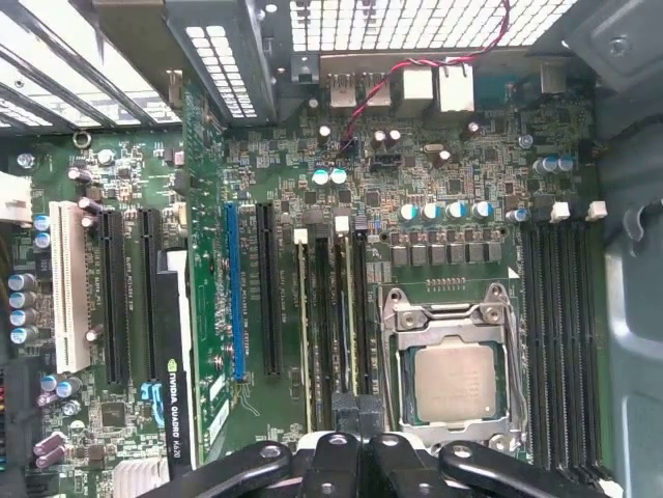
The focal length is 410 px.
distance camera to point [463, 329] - 22 cm
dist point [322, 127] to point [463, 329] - 13 cm
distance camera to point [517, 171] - 23 cm
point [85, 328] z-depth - 21 cm
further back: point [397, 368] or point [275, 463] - point [397, 368]
